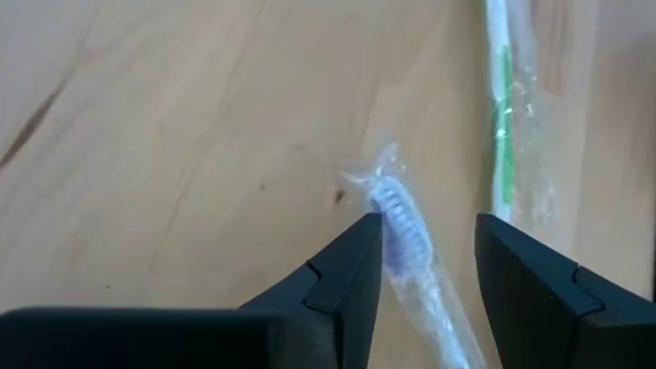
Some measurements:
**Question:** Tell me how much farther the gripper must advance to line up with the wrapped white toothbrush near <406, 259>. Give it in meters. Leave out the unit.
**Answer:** 0.017

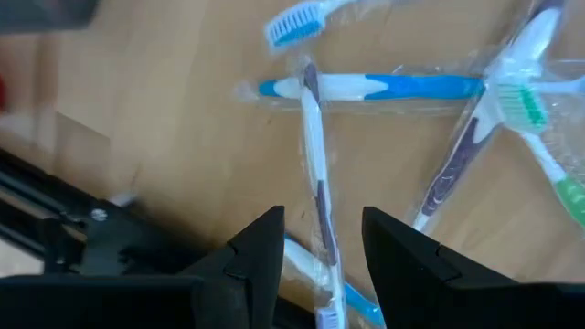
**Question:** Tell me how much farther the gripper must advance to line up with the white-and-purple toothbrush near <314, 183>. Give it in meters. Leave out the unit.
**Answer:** 0.060

